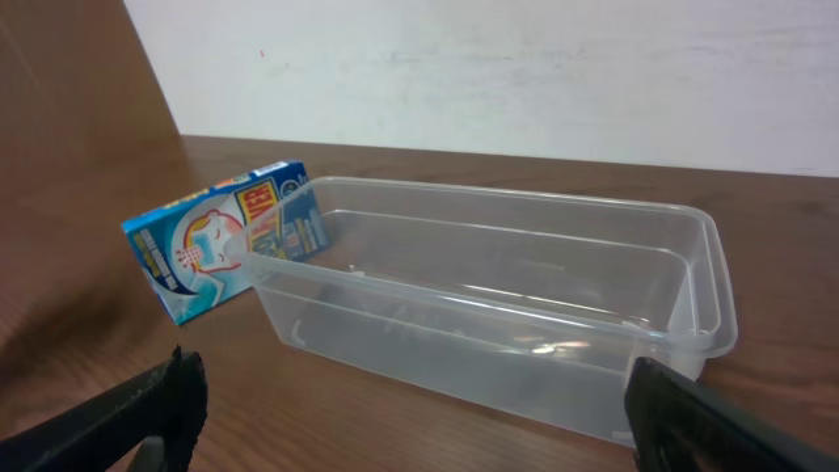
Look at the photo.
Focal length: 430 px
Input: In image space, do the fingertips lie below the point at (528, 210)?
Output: Yes.
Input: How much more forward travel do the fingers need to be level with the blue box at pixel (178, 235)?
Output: Roughly 26.7 centimeters ahead of the tips.
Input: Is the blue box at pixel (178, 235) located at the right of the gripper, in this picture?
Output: no
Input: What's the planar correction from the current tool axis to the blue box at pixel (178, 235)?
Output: Move the gripper 21.2 centimeters left and 8.5 centimeters down.
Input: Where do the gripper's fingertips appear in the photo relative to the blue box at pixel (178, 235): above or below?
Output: The gripper's fingertips appear below the blue box at pixel (178, 235) in the photo.
